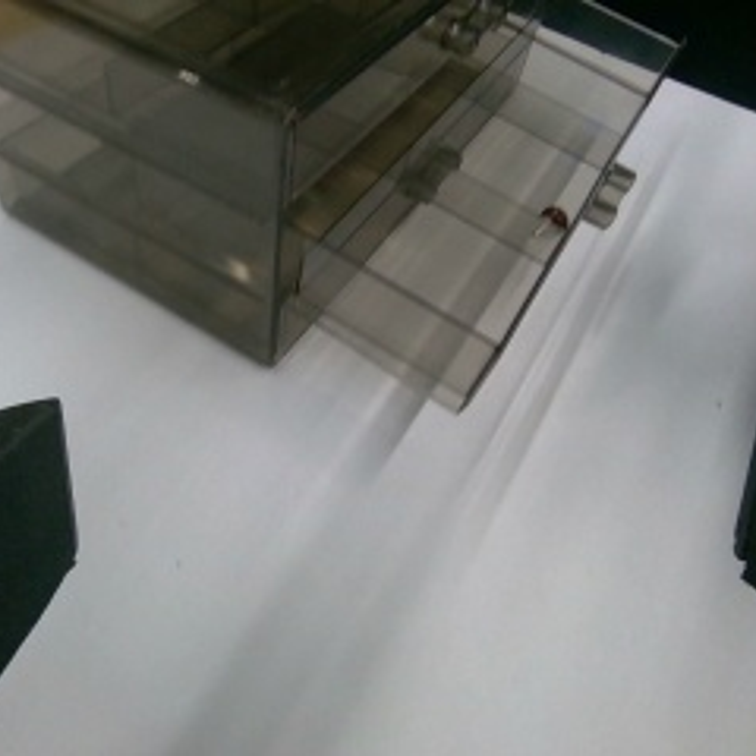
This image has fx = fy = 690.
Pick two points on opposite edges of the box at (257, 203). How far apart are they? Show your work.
Real size ~ 23.4 cm
Edge pixels: (4, 203), (615, 203)
Size in pixels = 615 - 4 = 611 px
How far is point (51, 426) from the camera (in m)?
0.082
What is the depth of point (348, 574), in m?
0.215
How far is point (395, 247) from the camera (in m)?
0.296
